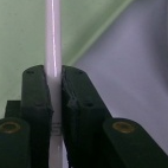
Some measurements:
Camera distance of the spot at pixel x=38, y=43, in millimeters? 136 mm.
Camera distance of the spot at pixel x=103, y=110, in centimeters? 7.4 cm.
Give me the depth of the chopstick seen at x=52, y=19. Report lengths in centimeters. 9.4 cm.
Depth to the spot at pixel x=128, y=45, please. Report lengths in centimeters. 15.1 cm.
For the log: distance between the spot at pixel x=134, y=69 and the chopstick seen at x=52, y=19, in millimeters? 72 mm.
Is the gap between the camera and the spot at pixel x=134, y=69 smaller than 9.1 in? Yes.
